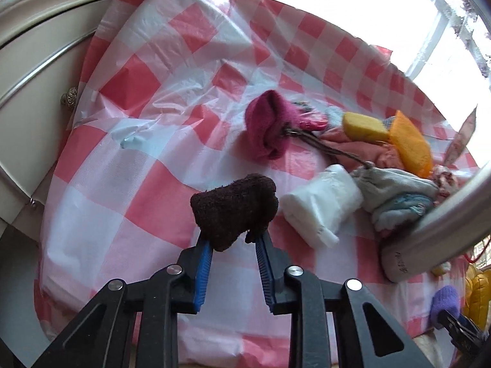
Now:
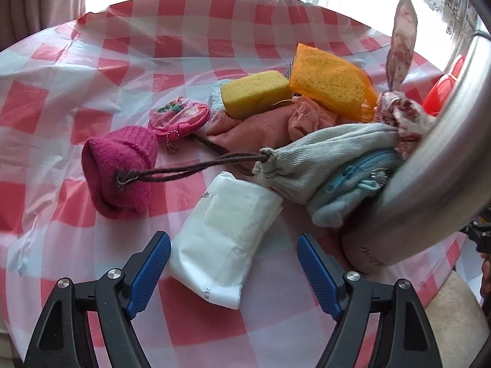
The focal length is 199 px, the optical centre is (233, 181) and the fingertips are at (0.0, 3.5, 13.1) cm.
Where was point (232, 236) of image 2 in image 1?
[339, 203]
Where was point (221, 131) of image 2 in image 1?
[336, 140]
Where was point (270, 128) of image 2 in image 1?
[369, 154]
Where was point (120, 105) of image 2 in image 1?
[253, 80]
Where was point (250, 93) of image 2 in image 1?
[365, 127]
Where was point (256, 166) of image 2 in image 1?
[358, 170]
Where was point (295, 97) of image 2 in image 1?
[389, 144]
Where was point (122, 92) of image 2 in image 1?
[258, 71]
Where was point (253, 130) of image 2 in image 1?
[358, 149]
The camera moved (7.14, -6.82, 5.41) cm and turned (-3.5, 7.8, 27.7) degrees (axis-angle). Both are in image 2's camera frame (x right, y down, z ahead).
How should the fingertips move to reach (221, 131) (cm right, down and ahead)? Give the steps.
In image 1: (336, 140)
Lens distortion: too large to triangulate
Depth by eye ≈ 18.8 cm
Right of the camera = (x - centre x) × depth / focal length = (221 - 233) × 18.8 / 199 = -1.1 cm
Down from the camera = (y - centre y) × depth / focal length = (131 - 181) × 18.8 / 199 = -4.7 cm
From the fingertips = (right, down, depth) - fingertips = (-1.1, -4.7, 18.8) - (0.0, 3.5, 13.1) = (-1.1, -8.2, 5.7) cm
Between the fingers? no
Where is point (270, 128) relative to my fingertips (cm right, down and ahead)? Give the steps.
In image 1: (369, 154)
Lens distortion: too large to triangulate
Depth by eye ≈ 16.2 cm
Right of the camera ≈ 3.2 cm
Down from the camera ≈ -4.5 cm
From the fingertips = (right, down, depth) - fingertips = (3.2, -4.5, 16.2) - (0.0, 3.5, 13.1) = (3.2, -8.0, 3.1) cm
Between the fingers? no
